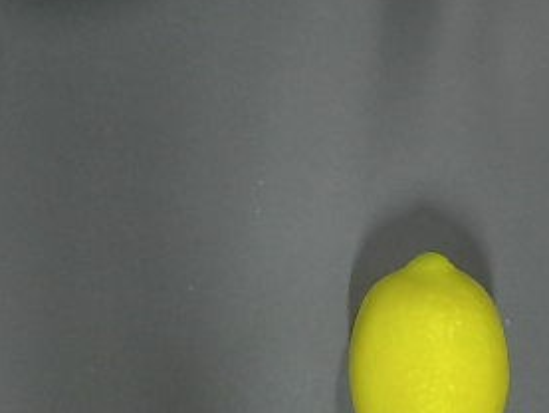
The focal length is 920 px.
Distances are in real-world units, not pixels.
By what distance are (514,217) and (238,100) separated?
5.21 inches

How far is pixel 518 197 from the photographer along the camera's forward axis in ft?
1.32

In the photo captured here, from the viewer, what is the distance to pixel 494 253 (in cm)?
40.3

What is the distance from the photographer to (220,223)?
15.91 inches

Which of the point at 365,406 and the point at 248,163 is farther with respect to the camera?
the point at 248,163

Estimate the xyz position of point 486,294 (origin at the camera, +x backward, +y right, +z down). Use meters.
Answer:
(-0.370, 0.086, 0.036)

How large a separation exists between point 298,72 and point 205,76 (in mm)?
40

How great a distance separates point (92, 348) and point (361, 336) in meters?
0.12

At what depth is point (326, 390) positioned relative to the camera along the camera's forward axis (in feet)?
1.34

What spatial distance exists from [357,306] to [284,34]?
12.3 cm

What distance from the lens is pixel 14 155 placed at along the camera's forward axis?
0.40 m

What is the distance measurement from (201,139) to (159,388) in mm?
107

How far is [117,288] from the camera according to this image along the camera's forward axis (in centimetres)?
40.7

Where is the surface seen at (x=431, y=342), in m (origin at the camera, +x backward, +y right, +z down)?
(-0.349, 0.059, 0.051)

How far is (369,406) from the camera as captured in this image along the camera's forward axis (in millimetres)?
361

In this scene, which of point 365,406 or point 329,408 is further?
point 329,408

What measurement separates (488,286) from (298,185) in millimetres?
96

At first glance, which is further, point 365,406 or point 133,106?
point 133,106

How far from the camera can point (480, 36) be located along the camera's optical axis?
1.297ft

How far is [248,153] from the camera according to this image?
1.317ft

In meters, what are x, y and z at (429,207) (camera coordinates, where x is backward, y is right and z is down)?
(-0.402, 0.068, 0.001)
